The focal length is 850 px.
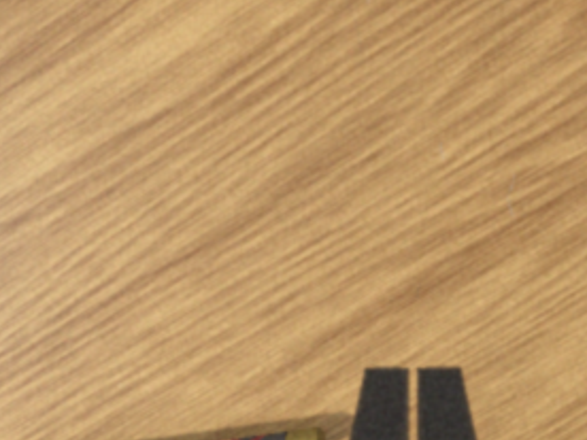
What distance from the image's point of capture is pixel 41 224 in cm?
21.1

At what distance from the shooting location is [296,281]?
0.685ft

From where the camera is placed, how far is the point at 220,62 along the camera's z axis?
193mm

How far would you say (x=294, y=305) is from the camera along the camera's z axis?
21.1 centimetres

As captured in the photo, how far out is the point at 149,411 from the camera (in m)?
0.23

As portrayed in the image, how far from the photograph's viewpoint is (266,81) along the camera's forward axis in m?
0.19

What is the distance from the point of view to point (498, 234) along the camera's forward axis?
19.9 cm

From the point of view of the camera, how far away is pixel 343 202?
201 millimetres
